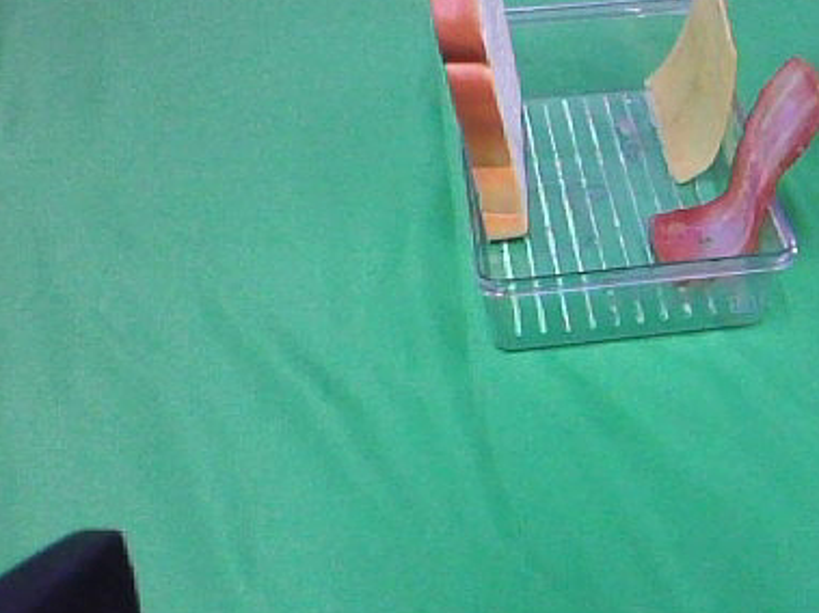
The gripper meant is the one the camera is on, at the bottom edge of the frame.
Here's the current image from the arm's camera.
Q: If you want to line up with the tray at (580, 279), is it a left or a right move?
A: right
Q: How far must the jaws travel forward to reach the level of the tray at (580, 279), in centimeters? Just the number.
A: 31.0
